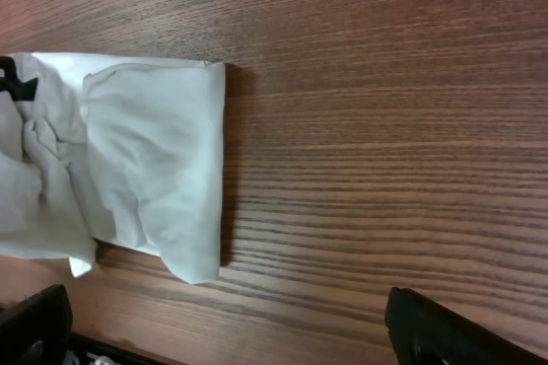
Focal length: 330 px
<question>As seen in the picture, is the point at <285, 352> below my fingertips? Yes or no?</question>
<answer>Yes.</answer>
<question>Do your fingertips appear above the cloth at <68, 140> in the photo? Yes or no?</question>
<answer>No.</answer>
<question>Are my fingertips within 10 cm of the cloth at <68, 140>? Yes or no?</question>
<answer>No.</answer>
